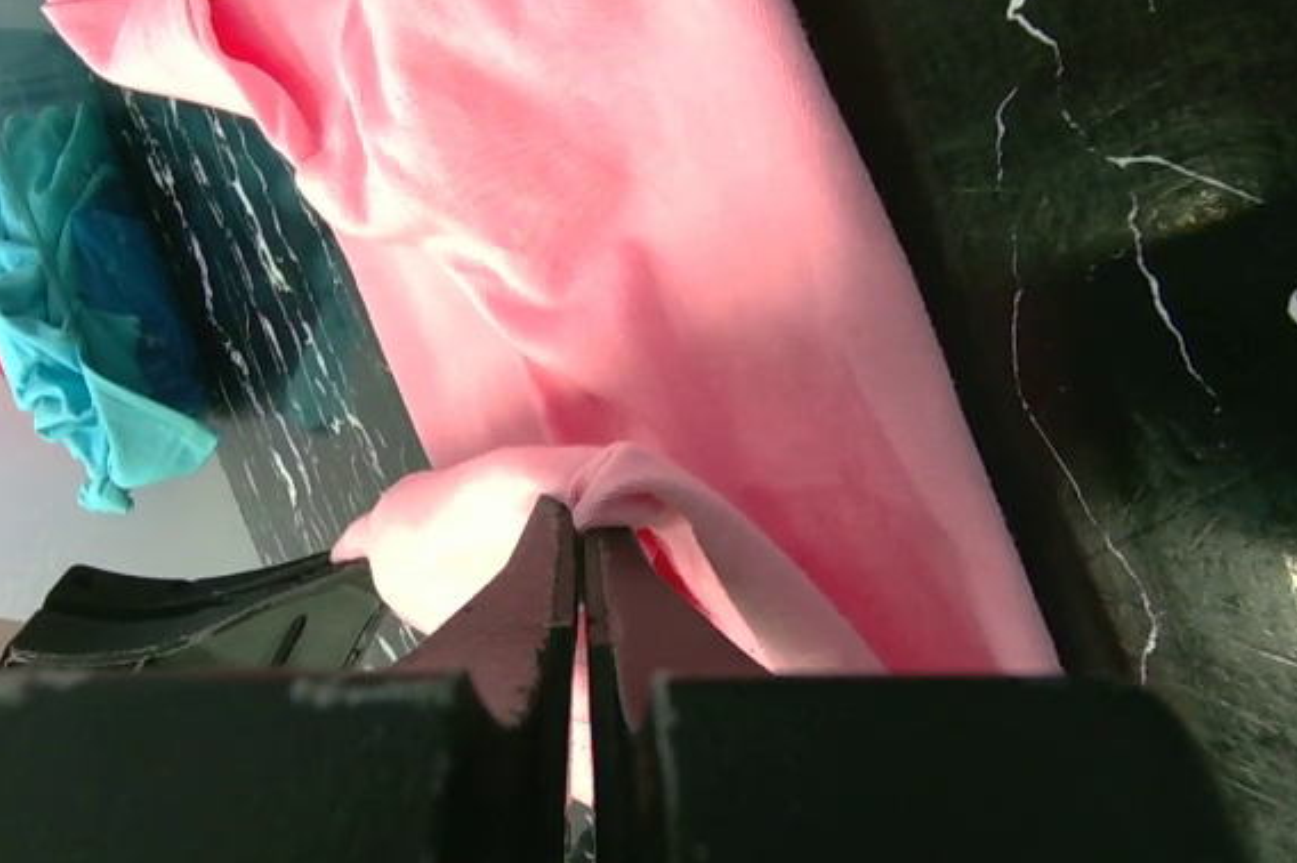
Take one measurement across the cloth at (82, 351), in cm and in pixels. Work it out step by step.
True size: about 25.0 cm
Opposite edges: (2, 138), (133, 486)
Size in the image = sqrt((133 - 2)^2 + (486 - 138)^2) = 372 px
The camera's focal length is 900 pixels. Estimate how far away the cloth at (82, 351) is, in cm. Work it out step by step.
Distance from the camera = focal length * true size / size in the image = 900 * 25.0 / 372 = 60.5 cm
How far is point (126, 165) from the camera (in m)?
0.637
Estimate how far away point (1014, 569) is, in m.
0.138
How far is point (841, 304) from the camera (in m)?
0.143
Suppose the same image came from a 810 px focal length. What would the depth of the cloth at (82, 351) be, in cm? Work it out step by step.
Distance from the camera = focal length * true size / size in the image = 810 * 25.0 / 372 = 54.4 cm
